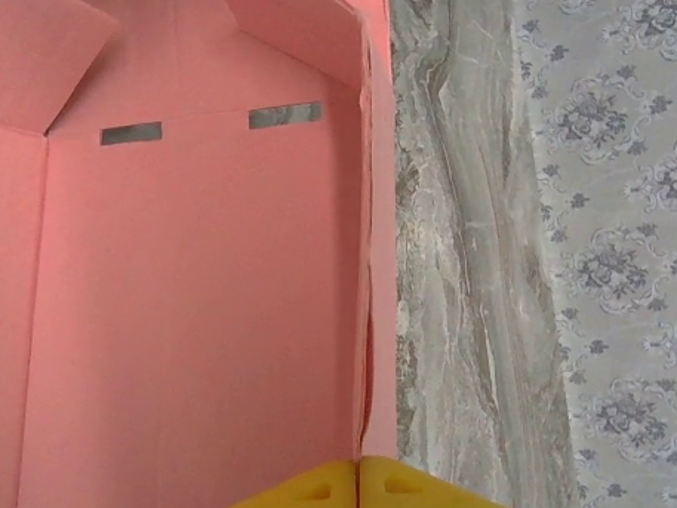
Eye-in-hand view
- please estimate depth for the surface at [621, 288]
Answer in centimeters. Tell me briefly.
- Looking through the camera, the surface at [621, 288] is about 43.4cm away.
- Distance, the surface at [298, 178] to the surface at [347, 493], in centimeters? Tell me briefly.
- A string stretched from the surface at [298, 178] to the surface at [347, 493] would measure 8.6cm.
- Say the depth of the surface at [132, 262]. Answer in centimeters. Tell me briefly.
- The surface at [132, 262] sits 15.8cm from the camera.
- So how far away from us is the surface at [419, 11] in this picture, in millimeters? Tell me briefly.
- The distance between the lens and the surface at [419, 11] is 328mm.
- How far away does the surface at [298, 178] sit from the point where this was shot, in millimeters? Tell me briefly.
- Along the camera's viewing axis, the surface at [298, 178] is 146mm out.
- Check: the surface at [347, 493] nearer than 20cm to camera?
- yes
